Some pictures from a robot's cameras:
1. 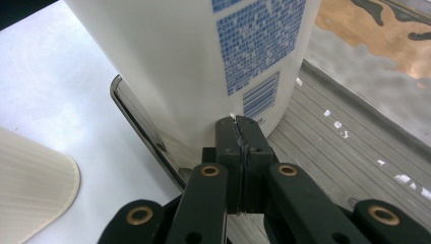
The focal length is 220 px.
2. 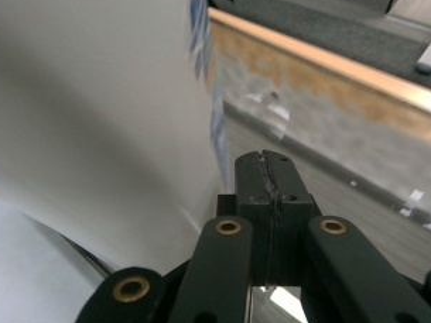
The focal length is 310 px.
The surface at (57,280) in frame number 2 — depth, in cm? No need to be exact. About 20 centimetres
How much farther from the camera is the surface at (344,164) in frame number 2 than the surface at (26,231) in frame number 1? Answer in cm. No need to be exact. 7 centimetres
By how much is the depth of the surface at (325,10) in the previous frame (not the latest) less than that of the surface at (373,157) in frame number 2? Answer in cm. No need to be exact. 3 centimetres
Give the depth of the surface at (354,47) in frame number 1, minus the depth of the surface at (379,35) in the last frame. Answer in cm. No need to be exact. -110 centimetres
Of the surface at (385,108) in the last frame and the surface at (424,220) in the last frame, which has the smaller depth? The surface at (385,108) in the last frame
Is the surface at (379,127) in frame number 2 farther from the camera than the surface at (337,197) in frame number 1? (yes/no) Yes
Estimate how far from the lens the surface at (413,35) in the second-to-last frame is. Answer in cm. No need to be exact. About 13 centimetres
